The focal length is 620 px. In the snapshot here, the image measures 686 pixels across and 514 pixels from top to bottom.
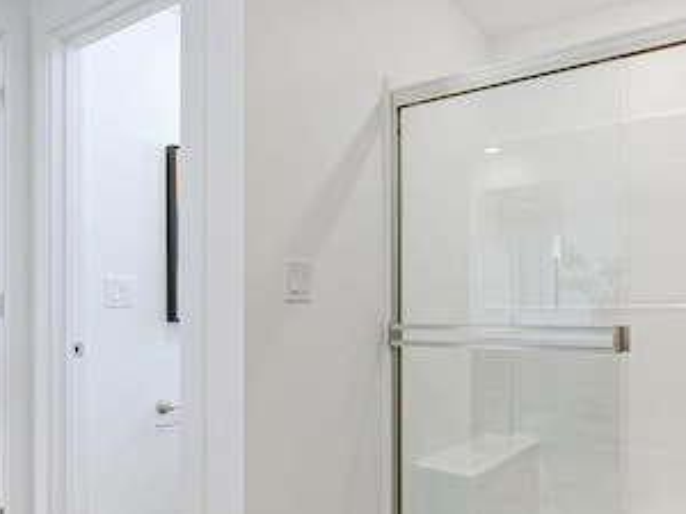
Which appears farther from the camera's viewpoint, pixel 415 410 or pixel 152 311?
pixel 152 311

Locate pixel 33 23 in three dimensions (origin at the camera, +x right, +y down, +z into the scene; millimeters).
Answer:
(-1135, -841, 2307)

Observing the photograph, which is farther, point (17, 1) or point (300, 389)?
point (17, 1)

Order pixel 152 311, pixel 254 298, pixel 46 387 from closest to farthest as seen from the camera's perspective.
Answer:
pixel 254 298 → pixel 46 387 → pixel 152 311

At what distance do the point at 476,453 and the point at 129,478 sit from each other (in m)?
1.44

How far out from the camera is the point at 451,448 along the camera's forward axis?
90.8 inches

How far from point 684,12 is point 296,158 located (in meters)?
2.08

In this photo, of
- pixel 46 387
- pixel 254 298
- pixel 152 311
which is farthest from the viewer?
pixel 152 311

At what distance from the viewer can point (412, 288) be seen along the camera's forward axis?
2.26 m

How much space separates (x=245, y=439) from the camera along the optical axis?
5.22 feet

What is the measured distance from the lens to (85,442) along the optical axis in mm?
2312

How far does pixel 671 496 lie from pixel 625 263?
45.6 inches

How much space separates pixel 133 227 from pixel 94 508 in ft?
3.85

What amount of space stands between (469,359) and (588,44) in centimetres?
107

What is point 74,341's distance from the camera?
7.21ft

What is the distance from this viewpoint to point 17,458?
6.97 feet

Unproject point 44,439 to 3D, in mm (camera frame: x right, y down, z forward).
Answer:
(-1055, 651, 2118)

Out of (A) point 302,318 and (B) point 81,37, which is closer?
(A) point 302,318

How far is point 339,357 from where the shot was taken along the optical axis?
1.97 meters

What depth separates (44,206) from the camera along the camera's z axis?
219 cm

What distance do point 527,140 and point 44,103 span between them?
1.70 m

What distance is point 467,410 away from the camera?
7.53 ft

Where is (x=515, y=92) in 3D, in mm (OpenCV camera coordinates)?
(569, -537, 2147)
